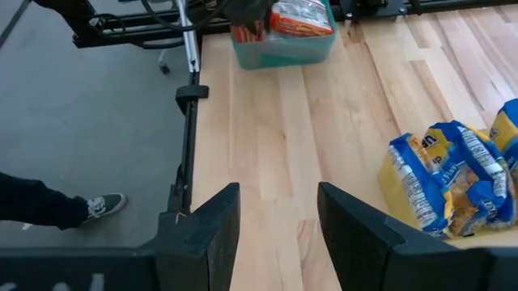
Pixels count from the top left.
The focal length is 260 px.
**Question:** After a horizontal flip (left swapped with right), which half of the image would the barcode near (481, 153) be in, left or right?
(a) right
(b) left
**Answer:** b

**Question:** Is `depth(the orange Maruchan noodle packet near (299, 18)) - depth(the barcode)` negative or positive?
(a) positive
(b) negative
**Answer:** a

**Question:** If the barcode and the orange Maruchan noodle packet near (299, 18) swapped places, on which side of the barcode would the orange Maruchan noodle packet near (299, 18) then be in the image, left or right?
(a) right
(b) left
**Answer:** a

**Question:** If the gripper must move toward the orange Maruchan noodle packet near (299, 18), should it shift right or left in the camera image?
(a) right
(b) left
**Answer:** a

